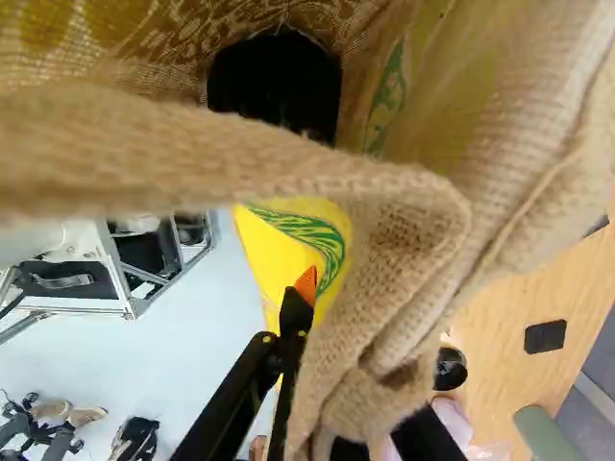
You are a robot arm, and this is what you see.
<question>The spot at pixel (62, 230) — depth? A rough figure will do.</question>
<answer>About 50 cm.</answer>
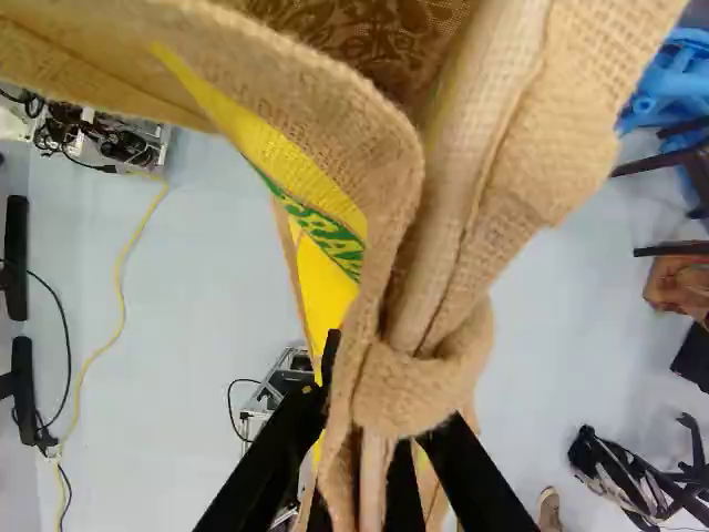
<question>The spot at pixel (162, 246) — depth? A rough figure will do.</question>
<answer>About 116 cm.</answer>
